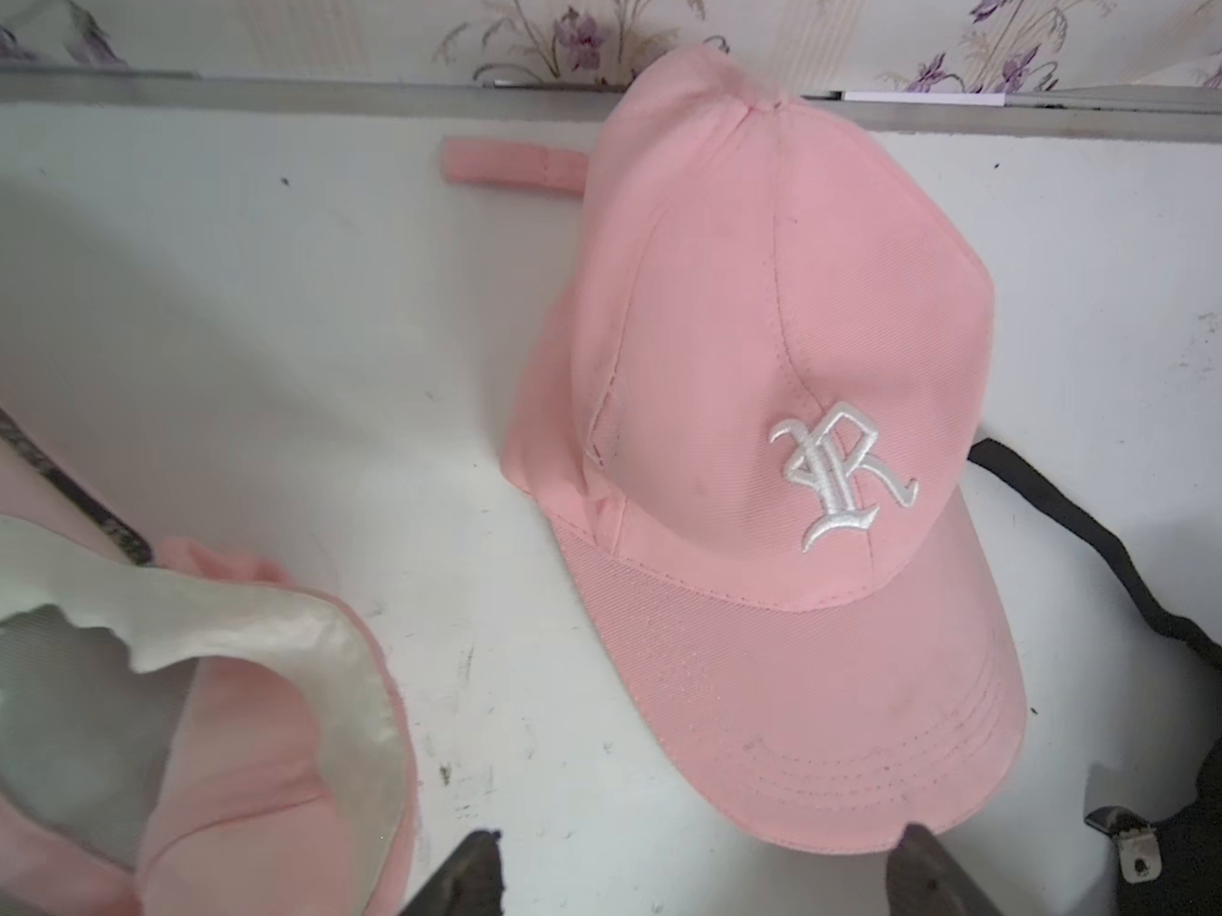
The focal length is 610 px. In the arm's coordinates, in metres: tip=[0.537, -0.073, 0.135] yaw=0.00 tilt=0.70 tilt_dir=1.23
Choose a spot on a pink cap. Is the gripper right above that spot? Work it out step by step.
Pink cap: at (745, 409)
Going straight down, the gripper lands at: (605, 734)
Gap right in the image ≈ 0.036 m
Gap up in the image ≈ 0.098 m
Image right, in the arm's axes = (cos(yaw), sin(yaw)) = (cos(0.00), sin(0.00)) = (1.000, 0.000)
Image up, in the arm's axes = (-sin(yaw), cos(yaw)) = (0.000, 1.000)
Move = gap right × image right + gap up × image up = 0.036 × (1.000, 0.000) + 0.098 × (0.000, 1.000) = (0.036, 0.098) m
Goal = tip + move = (0.537, -0.073) + (0.036, 0.098) = (0.573, 0.025) m
Length of the move = √(0.036² + 0.098²) = 0.104 m
Lined up (within 0.02 m)? 0.104 ≥ 0.02, so no
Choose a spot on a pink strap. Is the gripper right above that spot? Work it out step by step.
Pink strap: at (474, 160)
Going straight down, the gripper lands at: (605, 734)
Gap right in the image ≈ -0.056 m
Gap up in the image ≈ 0.204 m
Image right, in the arm's axes = (cos(yaw), sin(yaw)) = (cos(0.00), sin(0.00)) = (1.000, 0.000)
Image up, in the arm's axes = (-sin(yaw), cos(yaw)) = (0.000, 1.000)
Move = gap right × image right + gap up × image up = -0.056 × (1.000, 0.000) + 0.204 × (0.000, 1.000) = (-0.056, 0.204) m
Goal = tip + move = (0.537, -0.073) + (-0.056, 0.204) = (0.481, 0.131) m
Length of the move = √((-0.056)² + 0.204²) = 0.212 m
Lined up (within 0.02 m)? 0.212 ≥ 0.02, so no
